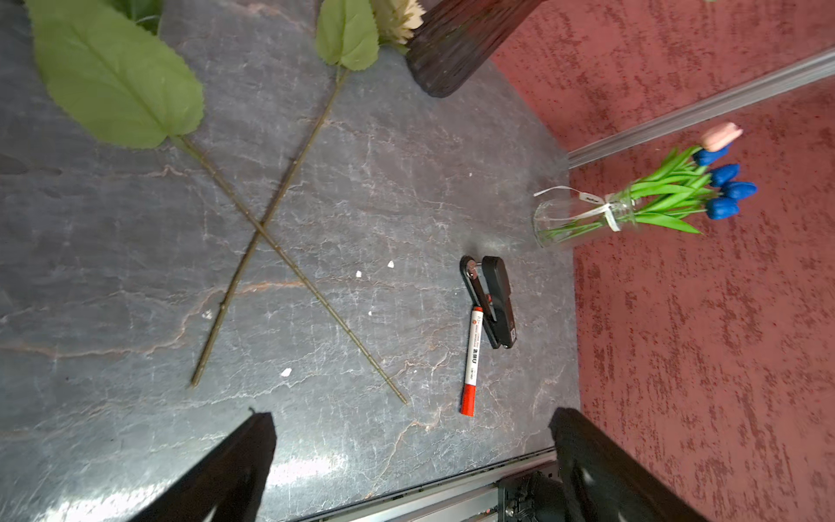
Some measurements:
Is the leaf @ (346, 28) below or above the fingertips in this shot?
above
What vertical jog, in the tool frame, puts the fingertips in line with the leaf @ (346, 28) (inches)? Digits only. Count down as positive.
-6.1
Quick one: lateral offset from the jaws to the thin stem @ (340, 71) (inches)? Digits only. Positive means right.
-3.4
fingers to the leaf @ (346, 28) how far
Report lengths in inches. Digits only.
14.9
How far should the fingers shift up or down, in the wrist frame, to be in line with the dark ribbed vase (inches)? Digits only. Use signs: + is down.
-6.5
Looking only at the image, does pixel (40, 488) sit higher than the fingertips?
no
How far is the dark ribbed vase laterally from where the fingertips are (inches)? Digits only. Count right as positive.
+2.6
